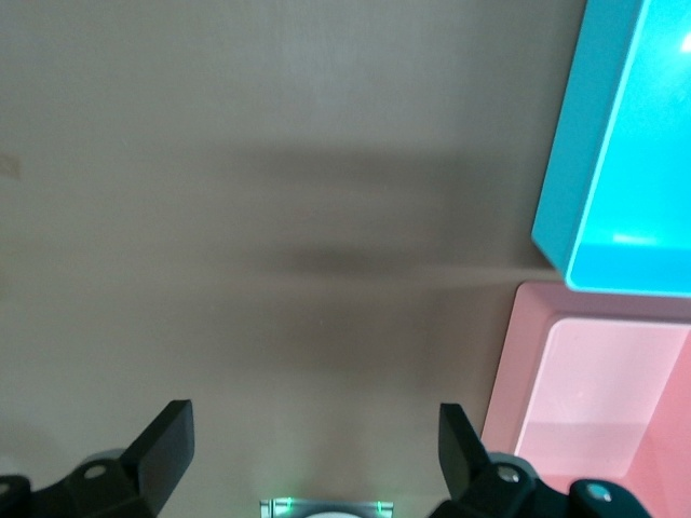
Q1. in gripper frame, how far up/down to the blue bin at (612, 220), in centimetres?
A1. You'd move 7.0 cm up.

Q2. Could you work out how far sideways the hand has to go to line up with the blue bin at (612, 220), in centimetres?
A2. Maybe 29.8 cm right.

